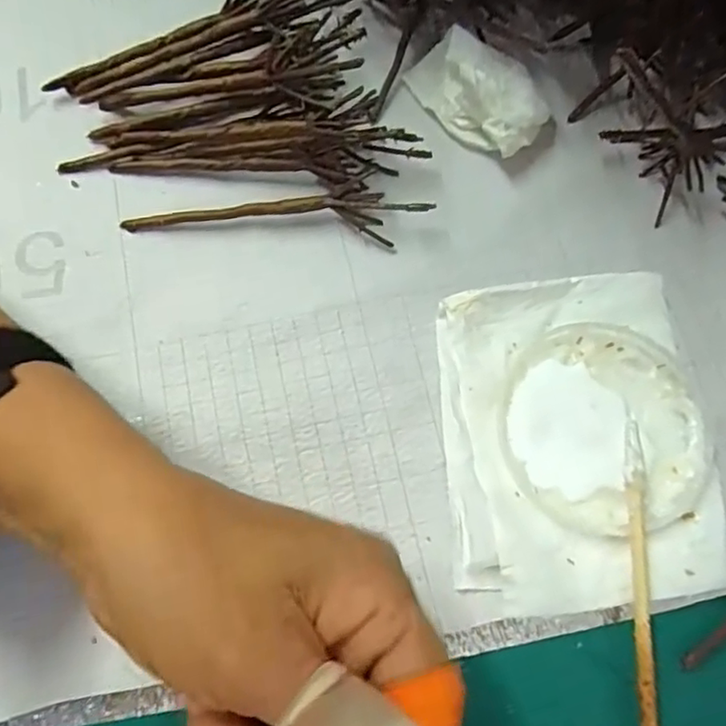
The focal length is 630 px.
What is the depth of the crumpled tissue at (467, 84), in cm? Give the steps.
Opposite edges: (434, 47), (530, 144)
Real size ~ 6.6 cm
Size in the image = sqrt((530 - 434)**2 + (144 - 47)**2) = 136 px
Depth = focal length * real size / size in the image = 630 * 6.6 / 136 = 30.6 cm
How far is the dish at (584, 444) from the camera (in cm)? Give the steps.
Opposite edges: (603, 324), (603, 536)
Real size ~ 9.0 cm
Size in the image = 536 - 324 = 212 px
Depth = focal length * real size / size in the image = 630 * 9.0 / 212 = 26.7 cm
